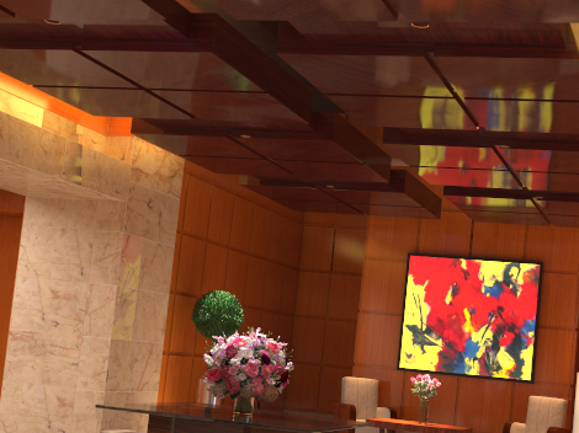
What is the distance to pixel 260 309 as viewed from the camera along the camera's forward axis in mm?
17431

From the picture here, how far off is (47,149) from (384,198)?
4.59 m

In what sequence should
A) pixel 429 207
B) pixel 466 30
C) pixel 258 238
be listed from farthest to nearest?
pixel 258 238 > pixel 429 207 > pixel 466 30

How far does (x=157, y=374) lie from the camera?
43.9ft

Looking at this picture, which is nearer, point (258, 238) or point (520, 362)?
point (520, 362)

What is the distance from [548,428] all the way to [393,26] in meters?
8.59

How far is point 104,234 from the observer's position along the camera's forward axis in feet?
41.0

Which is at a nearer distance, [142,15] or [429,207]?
[142,15]

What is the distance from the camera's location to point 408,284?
15982 mm

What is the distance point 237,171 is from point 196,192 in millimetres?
2118

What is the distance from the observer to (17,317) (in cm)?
1271

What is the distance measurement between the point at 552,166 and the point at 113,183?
4776 millimetres

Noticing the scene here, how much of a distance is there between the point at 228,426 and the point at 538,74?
10.5 ft

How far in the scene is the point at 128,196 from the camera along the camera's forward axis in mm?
12493

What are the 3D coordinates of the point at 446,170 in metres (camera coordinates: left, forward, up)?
(-1.64, 11.33, 0.48)

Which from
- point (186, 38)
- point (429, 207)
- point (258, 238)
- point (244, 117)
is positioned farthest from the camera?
point (258, 238)

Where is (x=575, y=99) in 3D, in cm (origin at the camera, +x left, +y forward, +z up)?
(-209, 789, 86)

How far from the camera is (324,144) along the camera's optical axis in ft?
35.0

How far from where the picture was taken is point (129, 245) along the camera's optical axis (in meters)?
12.6

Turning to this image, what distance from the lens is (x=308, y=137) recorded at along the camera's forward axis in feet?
34.7

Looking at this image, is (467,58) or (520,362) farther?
(520,362)

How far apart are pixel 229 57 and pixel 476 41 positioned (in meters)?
1.92

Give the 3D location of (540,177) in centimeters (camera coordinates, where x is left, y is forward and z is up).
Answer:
(-259, 1116, 40)
